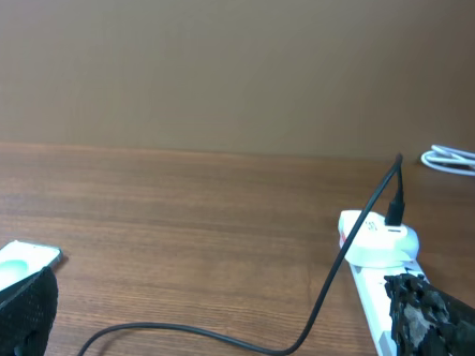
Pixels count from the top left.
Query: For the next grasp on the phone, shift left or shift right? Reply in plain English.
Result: In this image, the phone sits on the gripper's left.
